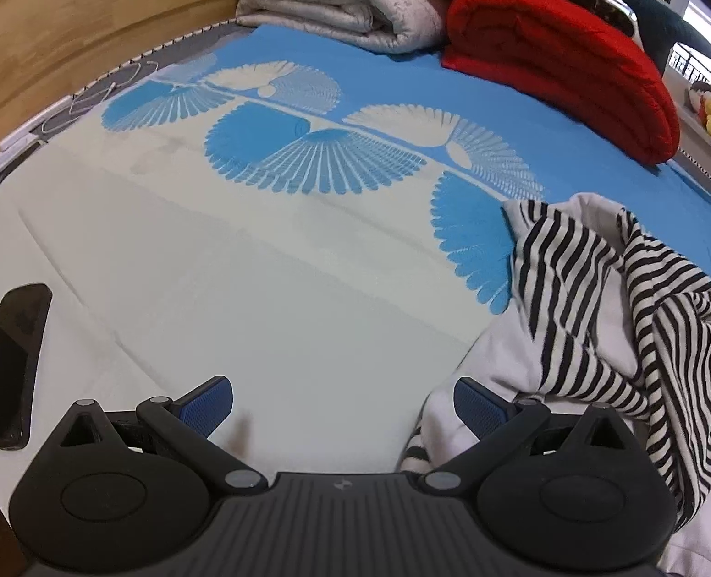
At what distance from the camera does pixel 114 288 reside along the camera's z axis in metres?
0.242

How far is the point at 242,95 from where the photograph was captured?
0.439 meters

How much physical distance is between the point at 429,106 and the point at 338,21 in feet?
1.222

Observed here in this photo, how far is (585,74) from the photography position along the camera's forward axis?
0.457 metres

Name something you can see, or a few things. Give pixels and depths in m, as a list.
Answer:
- bed sheet [262, 275]: 0.262 m
- red folded blanket [560, 68]: 0.481 m
- small black-and-white striped garment [598, 306]: 0.260 m

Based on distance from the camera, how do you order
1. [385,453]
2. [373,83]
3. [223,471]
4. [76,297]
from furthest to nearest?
[373,83] → [76,297] → [385,453] → [223,471]

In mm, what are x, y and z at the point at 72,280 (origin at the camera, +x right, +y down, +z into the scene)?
(-269, -11, 241)

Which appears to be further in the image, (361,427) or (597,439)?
(361,427)

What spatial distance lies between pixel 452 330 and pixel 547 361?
0.253ft

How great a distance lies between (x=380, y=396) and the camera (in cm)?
21.8

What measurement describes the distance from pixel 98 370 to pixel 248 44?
709mm

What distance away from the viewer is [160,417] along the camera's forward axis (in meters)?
0.078

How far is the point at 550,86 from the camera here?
20.83 inches

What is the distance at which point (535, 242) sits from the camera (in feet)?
0.918

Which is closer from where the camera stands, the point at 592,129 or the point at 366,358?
the point at 366,358

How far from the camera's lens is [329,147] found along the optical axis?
0.367 m

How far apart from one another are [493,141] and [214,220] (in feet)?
1.267

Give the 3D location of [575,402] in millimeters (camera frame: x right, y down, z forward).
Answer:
(172, 87, 212)
